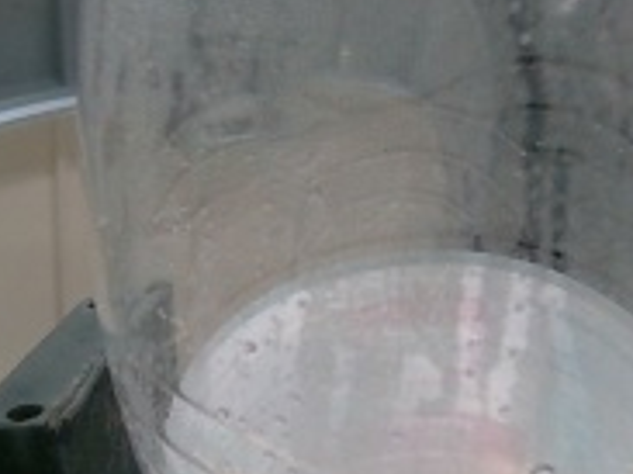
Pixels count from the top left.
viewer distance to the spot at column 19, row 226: 6 inches
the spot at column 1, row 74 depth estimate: 5 inches
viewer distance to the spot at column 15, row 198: 6 inches
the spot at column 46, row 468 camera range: 3 inches
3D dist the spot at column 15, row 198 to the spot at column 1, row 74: 1 inch
